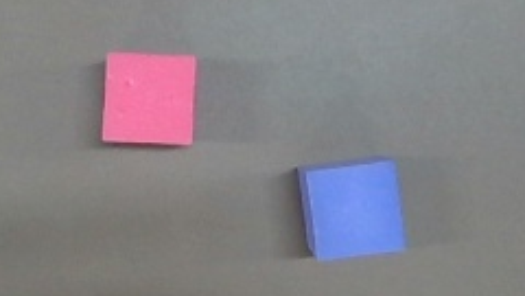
Measured across, the red block at (149, 101) comes to 0.060 meters.
The range from the camera to the purple cube at (351, 209) is 0.558 meters.
Going straight from the red block at (149, 101) to the purple cube at (351, 209) covers 0.150 meters.
The red block at (149, 101) is at a depth of 0.559 meters.
